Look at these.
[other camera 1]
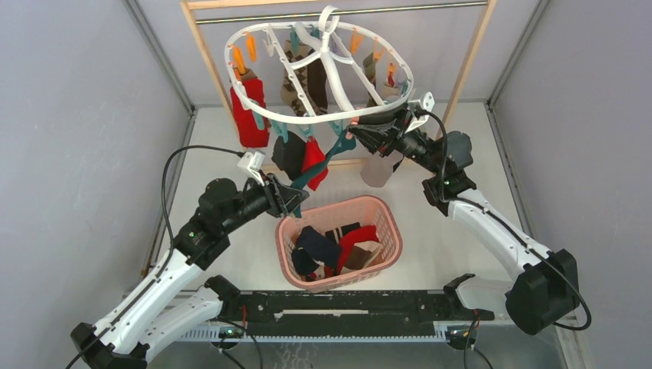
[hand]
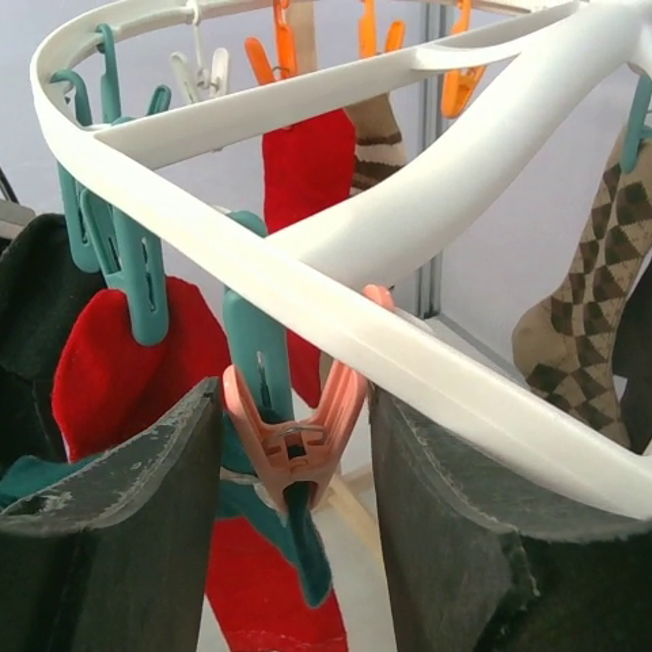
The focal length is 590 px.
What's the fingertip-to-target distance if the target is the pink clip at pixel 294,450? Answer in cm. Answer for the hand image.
1.4
